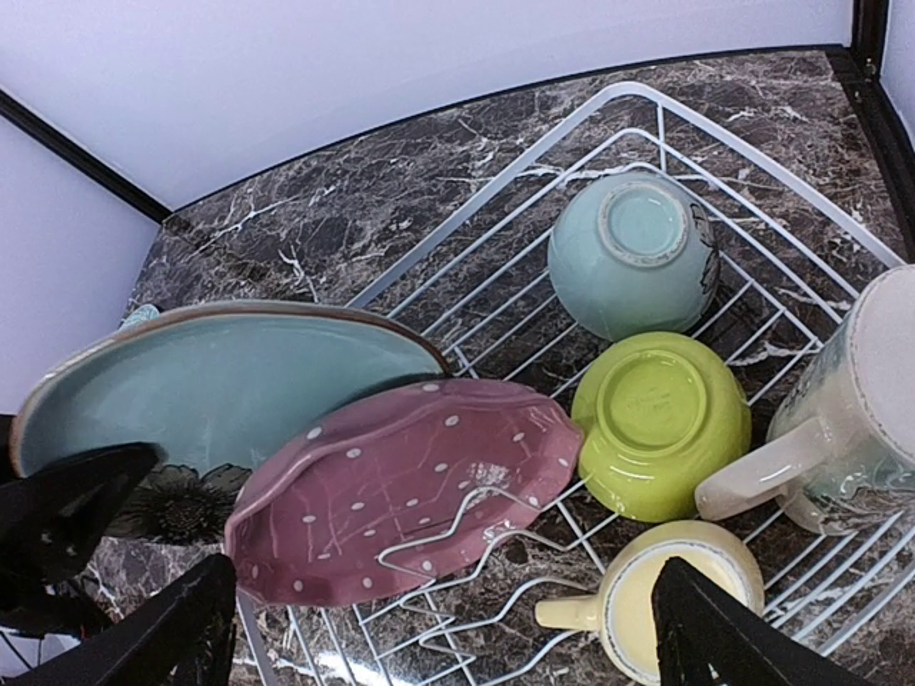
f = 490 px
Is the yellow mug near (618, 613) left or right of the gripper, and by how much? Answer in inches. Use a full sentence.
Lining my fingers up with the yellow mug near (618, 613) takes a sideways move of 2.5 in to the right.
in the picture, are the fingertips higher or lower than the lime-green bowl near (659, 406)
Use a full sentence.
The fingertips are lower in the picture.
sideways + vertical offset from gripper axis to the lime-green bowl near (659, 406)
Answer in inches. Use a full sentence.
To line the gripper up with the lime-green bowl near (659, 406) in its own frame, it should move 4.3 in to the right and 1.6 in down.
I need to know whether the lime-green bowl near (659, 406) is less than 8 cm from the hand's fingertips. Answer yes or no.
No
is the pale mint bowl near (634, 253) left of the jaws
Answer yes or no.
No
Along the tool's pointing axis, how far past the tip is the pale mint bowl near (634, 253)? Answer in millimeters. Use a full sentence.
The forward offset of the pale mint bowl near (634, 253) from the gripper's fingertips along the approach axis is 189 mm.
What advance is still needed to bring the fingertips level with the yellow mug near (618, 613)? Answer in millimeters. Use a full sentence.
Moving straight along its axis, the tool tip reaches the level of the yellow mug near (618, 613) after 34 mm.
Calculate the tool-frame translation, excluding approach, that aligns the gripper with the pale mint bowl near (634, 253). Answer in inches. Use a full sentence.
To center the pale mint bowl near (634, 253) on the tool axis, the gripper moves 4.1 in to the right and 0.9 in up.
